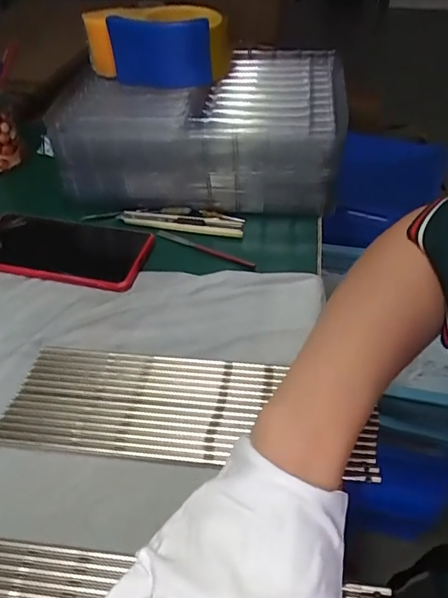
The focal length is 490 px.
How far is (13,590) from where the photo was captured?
26.8 cm

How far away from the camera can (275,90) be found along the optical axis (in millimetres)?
493

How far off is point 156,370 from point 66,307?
10.5cm

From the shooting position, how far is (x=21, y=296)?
0.430 metres

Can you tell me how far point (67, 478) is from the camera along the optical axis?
31.6cm

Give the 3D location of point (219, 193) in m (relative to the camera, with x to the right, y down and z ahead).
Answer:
(-0.005, -0.104, 0.486)

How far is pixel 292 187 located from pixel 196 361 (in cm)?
20.5

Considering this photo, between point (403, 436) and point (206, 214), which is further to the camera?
point (403, 436)

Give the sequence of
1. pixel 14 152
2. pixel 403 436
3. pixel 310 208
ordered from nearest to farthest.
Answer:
1. pixel 310 208
2. pixel 14 152
3. pixel 403 436

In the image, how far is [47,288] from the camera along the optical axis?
0.434 metres

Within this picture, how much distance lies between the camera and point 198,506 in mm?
265

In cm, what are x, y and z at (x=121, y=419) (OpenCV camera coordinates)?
(-7.1, 8.3, 34.0)

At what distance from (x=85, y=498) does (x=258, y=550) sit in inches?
4.92

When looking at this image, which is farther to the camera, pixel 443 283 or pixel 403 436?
pixel 403 436

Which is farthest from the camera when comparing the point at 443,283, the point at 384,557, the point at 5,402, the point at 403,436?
the point at 384,557

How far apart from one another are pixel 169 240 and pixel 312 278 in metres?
0.146

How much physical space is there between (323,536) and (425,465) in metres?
0.625

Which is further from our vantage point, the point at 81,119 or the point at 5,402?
the point at 81,119

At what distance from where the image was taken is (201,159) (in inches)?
18.02

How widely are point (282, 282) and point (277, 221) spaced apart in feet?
0.310

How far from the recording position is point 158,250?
0.474m

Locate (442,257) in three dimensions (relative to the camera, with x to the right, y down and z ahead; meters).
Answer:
(0.132, -0.025, 0.298)

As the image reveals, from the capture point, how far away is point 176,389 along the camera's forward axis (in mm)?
357
